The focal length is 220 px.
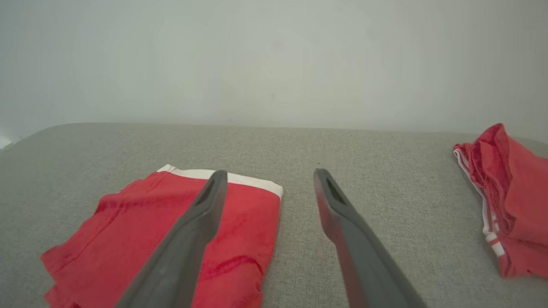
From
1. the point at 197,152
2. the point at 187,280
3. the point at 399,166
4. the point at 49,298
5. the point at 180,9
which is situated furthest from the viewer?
the point at 180,9

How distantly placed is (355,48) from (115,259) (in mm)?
476

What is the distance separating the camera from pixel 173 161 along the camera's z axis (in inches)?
12.83

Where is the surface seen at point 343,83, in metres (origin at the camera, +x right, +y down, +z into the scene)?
(0.146, -0.147, 0.463)

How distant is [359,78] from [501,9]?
0.807 ft

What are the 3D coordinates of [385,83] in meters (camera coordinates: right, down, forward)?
(0.227, -0.143, 0.446)

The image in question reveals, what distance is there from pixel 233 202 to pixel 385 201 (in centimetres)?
16.4

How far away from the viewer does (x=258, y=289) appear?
6.25 inches

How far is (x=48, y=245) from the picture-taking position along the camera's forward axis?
223mm

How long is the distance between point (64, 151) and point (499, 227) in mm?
631

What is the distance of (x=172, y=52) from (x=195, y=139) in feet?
0.82

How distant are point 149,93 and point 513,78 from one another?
796mm

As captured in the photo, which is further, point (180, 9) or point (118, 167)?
point (180, 9)

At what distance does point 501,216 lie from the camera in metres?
0.18

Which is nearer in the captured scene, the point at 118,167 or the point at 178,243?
the point at 178,243

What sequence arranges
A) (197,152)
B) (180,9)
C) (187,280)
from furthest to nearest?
(180,9) > (197,152) > (187,280)

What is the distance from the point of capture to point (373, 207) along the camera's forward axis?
0.746 feet

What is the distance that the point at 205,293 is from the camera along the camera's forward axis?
5.96 inches

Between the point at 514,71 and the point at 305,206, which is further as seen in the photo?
the point at 514,71

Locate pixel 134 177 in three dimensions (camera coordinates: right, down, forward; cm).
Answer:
(-19.3, 3.3, 30.0)

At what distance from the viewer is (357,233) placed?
73mm

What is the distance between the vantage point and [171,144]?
372mm

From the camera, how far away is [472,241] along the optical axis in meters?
0.19
